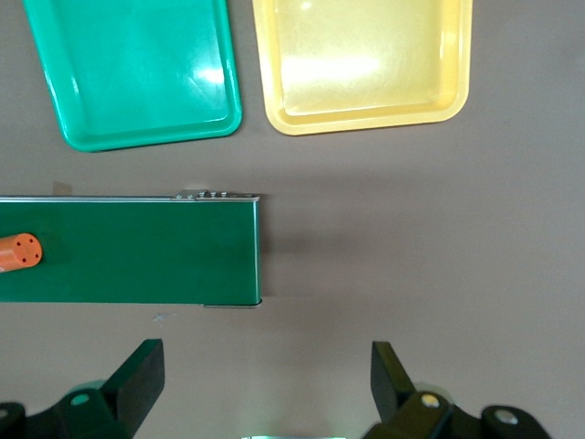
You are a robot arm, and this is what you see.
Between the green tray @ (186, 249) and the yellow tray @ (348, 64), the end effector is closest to the green tray.
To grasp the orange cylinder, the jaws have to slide left.
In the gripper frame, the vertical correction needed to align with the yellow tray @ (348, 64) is 23cm up.
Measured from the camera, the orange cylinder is 45cm away.
